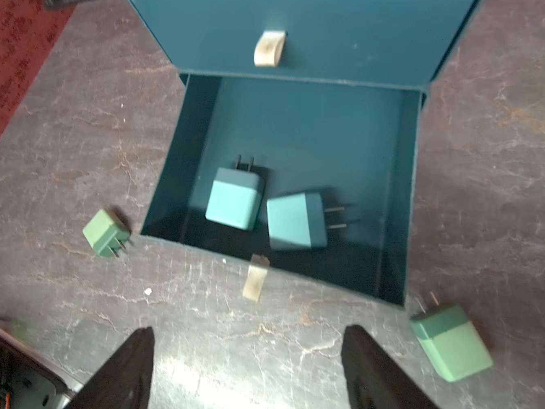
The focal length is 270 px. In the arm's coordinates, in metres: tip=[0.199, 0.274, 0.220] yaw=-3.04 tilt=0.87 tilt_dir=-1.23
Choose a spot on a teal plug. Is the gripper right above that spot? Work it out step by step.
Teal plug: at (237, 188)
Where the gripper would land: (302, 318)
Gap right in the image ≈ -0.038 m
Gap up in the image ≈ 0.098 m
Image right, in the arm's axes = (cos(yaw), sin(yaw)) = (cos(-3.04), sin(-3.04)) = (-0.995, -0.101)
Image up, in the arm's axes = (-sin(yaw), cos(yaw)) = (0.101, -0.995)
Move = gap right × image right + gap up × image up = -0.038 × (-0.995, -0.101) + 0.098 × (0.101, -0.995) = (0.048, -0.094) m
New position = tip + move = (0.199, 0.274) + (0.048, -0.094) = (0.247, 0.180) m
Distance to move = √(0.048² + (-0.094)²) = 0.106 m
Lined up (within 0.02 m)? 0.106 ≥ 0.02, so no
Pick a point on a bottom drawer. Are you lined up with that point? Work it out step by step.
Bottom drawer: at (328, 139)
Where the gripper would land: (302, 318)
Gap right in the image ≈ 0.042 m
Gap up in the image ≈ 0.144 m
Image right, in the arm's axes = (cos(yaw), sin(yaw)) = (cos(-3.04), sin(-3.04)) = (-0.995, -0.101)
Image up, in the arm's axes = (-sin(yaw), cos(yaw)) = (0.101, -0.995)
Move = gap right × image right + gap up × image up = 0.042 × (-0.995, -0.101) + 0.144 × (0.101, -0.995) = (-0.027, -0.148) m
New position = tip + move = (0.199, 0.274) + (-0.027, -0.148) = (0.172, 0.126) m
Distance to move = √((-0.027)² + (-0.148)²) = 0.150 m
Lined up (within 0.02 m)? 0.150 ≥ 0.02, so no
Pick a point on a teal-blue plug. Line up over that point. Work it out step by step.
Teal-blue plug: at (299, 229)
Where the gripper would land: (302, 318)
Gap right in the image ≈ 0.011 m
Gap up in the image ≈ 0.062 m
Image right, in the arm's axes = (cos(yaw), sin(yaw)) = (cos(-3.04), sin(-3.04)) = (-0.995, -0.101)
Image up, in the arm's axes = (-sin(yaw), cos(yaw)) = (0.101, -0.995)
Move = gap right × image right + gap up × image up = 0.011 × (-0.995, -0.101) + 0.062 × (0.101, -0.995) = (-0.005, -0.063) m
New position = tip + move = (0.199, 0.274) + (-0.005, -0.063) = (0.194, 0.211) m
Distance to move = √((-0.005)² + (-0.063)²) = 0.063 m
Lined up before the move (within 0.02 m)? 0.063 ≥ 0.02, so no
